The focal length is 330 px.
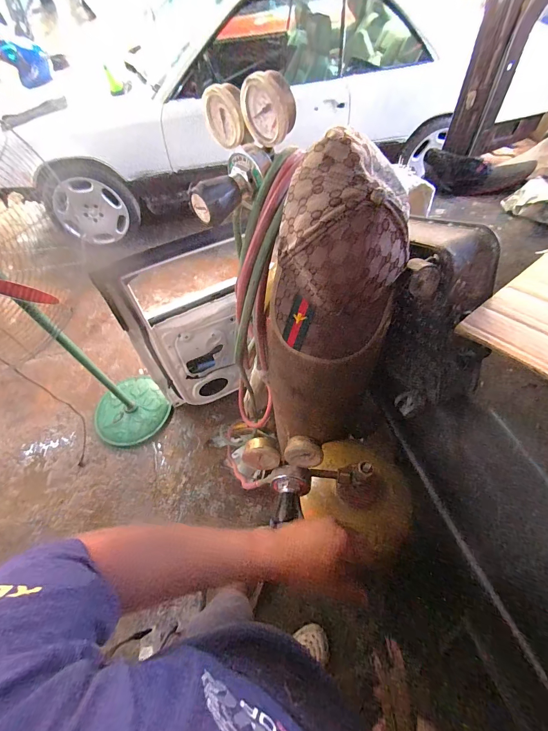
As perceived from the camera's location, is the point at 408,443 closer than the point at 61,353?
Yes

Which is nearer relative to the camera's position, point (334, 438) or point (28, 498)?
point (334, 438)

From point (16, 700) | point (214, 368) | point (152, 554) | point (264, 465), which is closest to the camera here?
point (16, 700)

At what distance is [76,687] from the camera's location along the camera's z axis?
191mm

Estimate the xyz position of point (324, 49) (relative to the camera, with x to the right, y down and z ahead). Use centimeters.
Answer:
(32.7, -203.1, 208.8)

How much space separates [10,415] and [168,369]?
1.132m

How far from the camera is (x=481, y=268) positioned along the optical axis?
16.45 inches

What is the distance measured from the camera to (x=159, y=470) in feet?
5.191

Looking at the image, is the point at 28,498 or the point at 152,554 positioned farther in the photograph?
the point at 28,498

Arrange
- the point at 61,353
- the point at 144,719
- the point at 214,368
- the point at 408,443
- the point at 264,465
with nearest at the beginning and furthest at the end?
the point at 144,719, the point at 264,465, the point at 408,443, the point at 214,368, the point at 61,353

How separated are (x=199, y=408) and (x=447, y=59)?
8.478ft

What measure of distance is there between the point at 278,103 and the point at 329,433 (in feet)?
2.022

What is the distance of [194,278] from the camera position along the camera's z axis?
2.249 m

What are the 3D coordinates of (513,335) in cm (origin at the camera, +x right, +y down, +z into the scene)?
(29.1, -3.6, 39.5)

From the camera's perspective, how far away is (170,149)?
2.202 metres

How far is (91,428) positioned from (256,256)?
1.634m

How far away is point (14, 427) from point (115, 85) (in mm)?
2121

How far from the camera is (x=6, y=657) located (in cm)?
18.5

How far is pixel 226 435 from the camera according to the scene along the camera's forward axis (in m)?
1.367

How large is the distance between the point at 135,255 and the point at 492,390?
270.2 cm

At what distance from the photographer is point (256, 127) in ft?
1.298

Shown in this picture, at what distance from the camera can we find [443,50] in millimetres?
2010

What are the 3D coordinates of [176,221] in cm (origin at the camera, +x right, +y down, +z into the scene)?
(-78.3, -115.2, 260.3)
